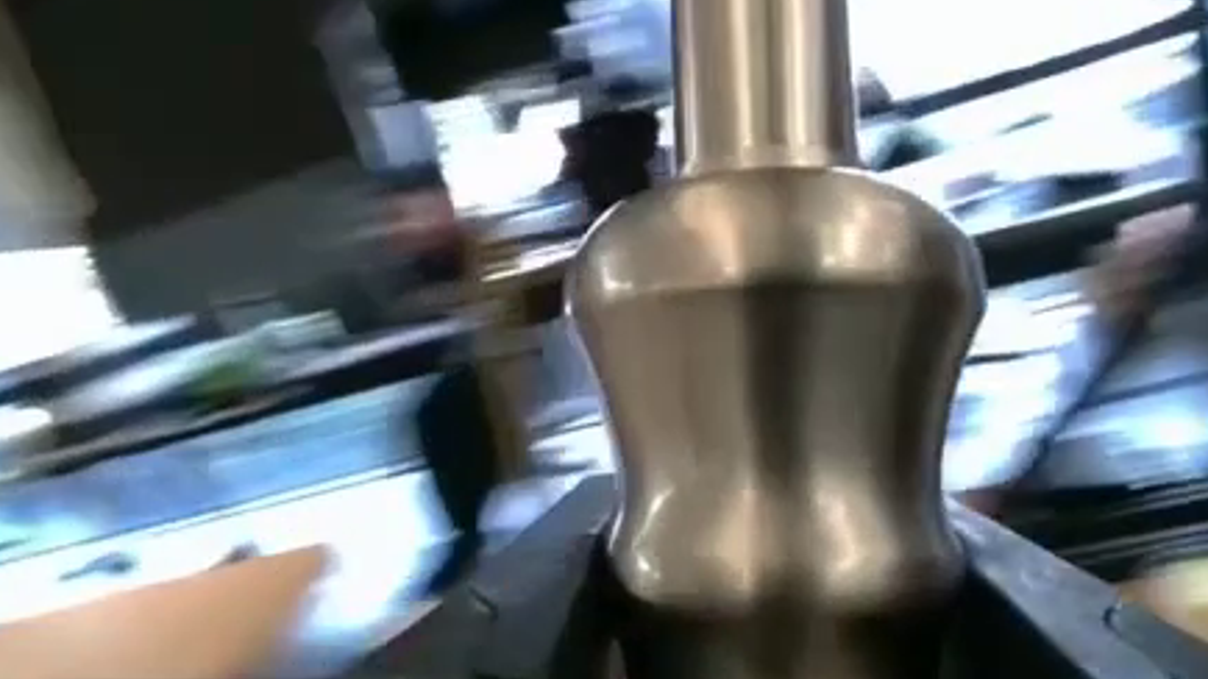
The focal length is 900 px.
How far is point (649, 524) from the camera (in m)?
0.08
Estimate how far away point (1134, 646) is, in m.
0.07
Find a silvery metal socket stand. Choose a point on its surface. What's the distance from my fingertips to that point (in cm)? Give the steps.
Where the fingertips would meet: at (745, 532), depth ≈ 11.0 cm
Silvery metal socket stand: at (775, 285), depth ≈ 7.2 cm
Forward = object depth - fingertip depth = 7.2 - 11.0 = -3.8 cm
Right of the fingertips ≈ -0.1 cm
Down from the fingertips ≈ -2.6 cm
Total distance = sqrt(forward^2 + right^2 + down^2) = sqrt((-3.8)^2 + (-0.1)^2 + (-2.6)^2) = 4.6 cm
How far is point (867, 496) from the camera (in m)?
0.08
